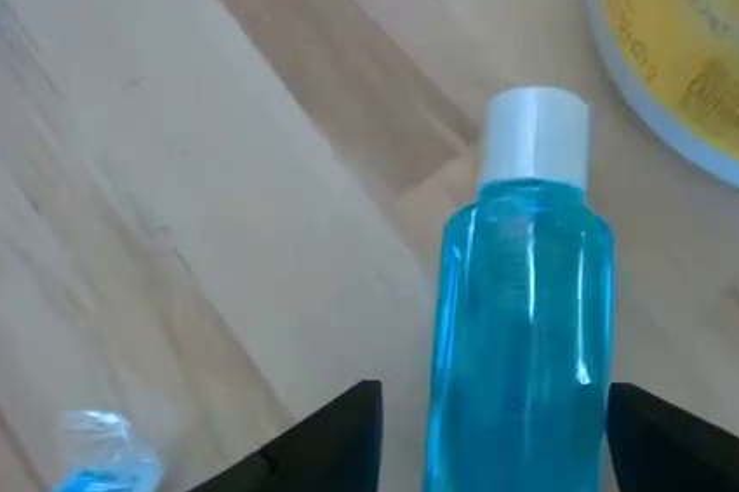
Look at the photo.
The sideways and vertical offset from the gripper's axis to the white cap is 9 millimetres right and 45 millimetres up.
Distance from the claw tips to the blue bottle is estimated at 25 millimetres.
Ignoring sideways offset, the white cap is ahead of the fingertips along the gripper's pointing direction by 14 millimetres.
